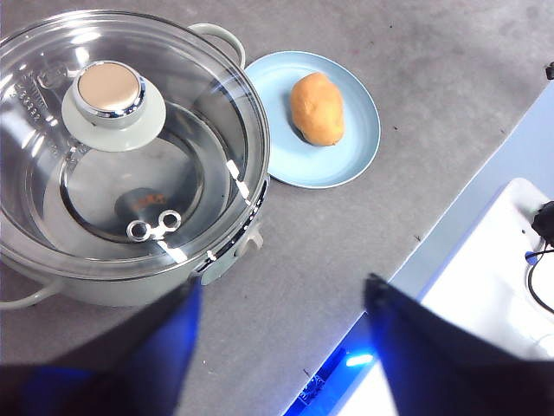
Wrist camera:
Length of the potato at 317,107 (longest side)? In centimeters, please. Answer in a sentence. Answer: The estimate for the length of the potato at 317,107 is 9.1 centimeters.
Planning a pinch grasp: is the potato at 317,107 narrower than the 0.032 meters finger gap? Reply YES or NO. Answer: NO.
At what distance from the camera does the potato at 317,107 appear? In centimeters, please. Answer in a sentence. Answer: From where the picture was taken, the potato at 317,107 is about 47.1 centimeters away.
